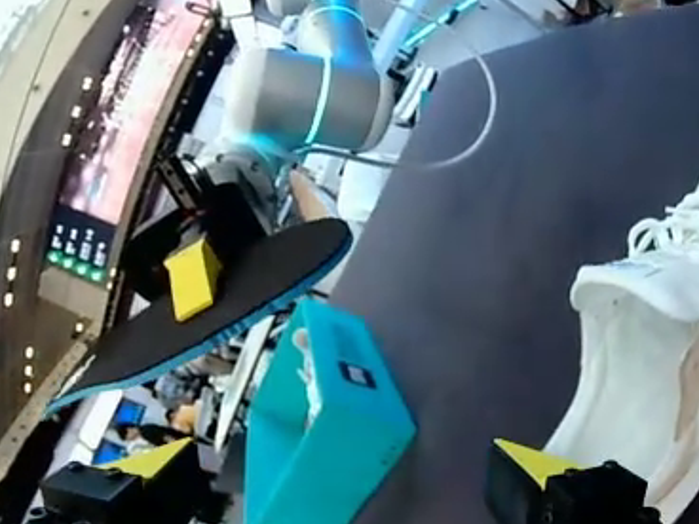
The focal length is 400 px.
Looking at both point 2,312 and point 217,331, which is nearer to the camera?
point 217,331

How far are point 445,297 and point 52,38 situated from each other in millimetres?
5811

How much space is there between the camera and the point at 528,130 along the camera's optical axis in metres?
0.53

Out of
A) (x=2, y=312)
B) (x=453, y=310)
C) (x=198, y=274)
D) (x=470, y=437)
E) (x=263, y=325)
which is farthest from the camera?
(x=2, y=312)

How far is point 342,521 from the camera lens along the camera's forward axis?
52.0cm

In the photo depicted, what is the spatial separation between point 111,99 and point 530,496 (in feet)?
23.70

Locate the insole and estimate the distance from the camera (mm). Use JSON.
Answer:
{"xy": [196, 331], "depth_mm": 166}

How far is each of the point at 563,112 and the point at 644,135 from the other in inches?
6.27

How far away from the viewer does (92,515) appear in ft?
0.17

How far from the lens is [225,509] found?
14.474 ft

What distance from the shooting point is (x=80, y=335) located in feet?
21.45

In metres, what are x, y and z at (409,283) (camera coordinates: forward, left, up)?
(0.700, -0.105, -0.038)

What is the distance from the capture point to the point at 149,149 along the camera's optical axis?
19.746 feet

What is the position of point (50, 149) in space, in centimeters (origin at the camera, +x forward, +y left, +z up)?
(481.1, 462.0, 187.2)

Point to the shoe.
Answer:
(680,331)

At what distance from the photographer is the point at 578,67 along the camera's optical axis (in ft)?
1.49

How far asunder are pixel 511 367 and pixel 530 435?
8.4cm

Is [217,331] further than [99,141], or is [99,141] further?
[99,141]

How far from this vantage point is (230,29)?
6.01 meters
